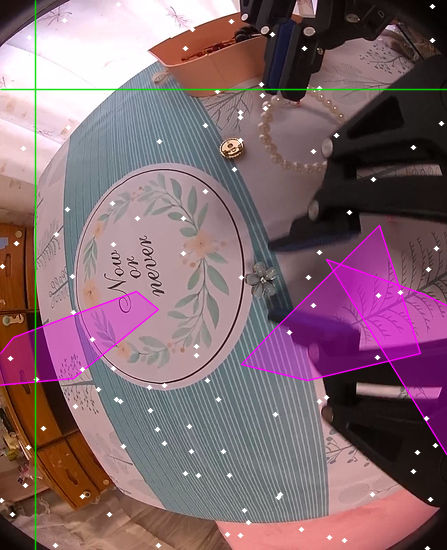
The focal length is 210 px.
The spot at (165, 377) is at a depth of 16.1 cm.
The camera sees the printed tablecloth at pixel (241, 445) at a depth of 13.5 cm.
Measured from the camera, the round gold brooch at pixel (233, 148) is 13.6 cm away.
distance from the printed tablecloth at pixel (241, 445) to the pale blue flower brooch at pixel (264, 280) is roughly 13.8 cm
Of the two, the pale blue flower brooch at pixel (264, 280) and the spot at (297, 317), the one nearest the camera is the spot at (297, 317).
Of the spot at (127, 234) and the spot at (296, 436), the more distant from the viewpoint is the spot at (127, 234).
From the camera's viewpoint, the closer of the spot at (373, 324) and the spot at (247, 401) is the spot at (373, 324).
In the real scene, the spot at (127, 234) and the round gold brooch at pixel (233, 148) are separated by 11.8 cm, point to point.
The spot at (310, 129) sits 11.9 cm from the camera.
